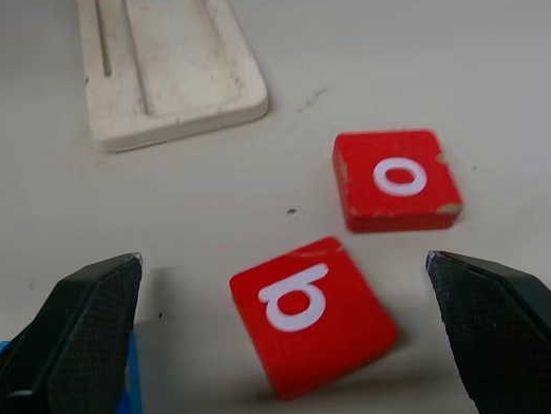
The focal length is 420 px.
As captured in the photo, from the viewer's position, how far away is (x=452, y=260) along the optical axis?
9.1 centimetres

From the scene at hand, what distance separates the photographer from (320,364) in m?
0.092

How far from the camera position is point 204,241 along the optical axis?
0.117 m

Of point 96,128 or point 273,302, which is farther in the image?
point 96,128

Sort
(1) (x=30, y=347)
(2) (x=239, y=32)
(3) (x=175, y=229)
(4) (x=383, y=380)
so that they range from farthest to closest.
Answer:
(2) (x=239, y=32), (3) (x=175, y=229), (4) (x=383, y=380), (1) (x=30, y=347)

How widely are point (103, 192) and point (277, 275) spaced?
6.2 cm

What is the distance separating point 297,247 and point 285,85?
6.6 cm

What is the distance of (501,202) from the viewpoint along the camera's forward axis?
0.125m

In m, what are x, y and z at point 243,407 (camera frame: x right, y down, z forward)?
(-0.007, 0.046, 0.093)

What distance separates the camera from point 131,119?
138 mm

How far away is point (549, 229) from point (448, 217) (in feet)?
0.097

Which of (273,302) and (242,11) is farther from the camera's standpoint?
(242,11)

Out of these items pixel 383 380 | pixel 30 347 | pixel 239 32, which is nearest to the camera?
pixel 30 347

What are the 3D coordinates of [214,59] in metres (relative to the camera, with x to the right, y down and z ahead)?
(-0.023, -0.057, 0.161)

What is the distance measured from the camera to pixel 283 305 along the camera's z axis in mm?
99

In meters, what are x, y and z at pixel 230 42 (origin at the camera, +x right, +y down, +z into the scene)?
(-0.017, -0.063, 0.160)

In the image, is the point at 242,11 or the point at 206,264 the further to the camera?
the point at 242,11

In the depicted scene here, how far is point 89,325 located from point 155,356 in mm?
36

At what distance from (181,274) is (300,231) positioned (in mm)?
36

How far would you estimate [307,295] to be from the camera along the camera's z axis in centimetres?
10.1

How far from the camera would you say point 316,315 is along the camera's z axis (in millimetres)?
98

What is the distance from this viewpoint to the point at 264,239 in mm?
119
